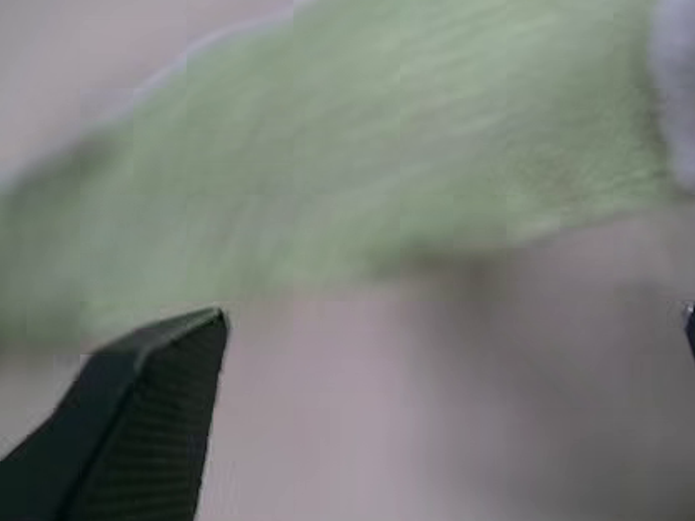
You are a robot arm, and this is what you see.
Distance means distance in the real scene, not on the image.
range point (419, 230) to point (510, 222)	0.025m
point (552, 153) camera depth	0.131m
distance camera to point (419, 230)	0.152m
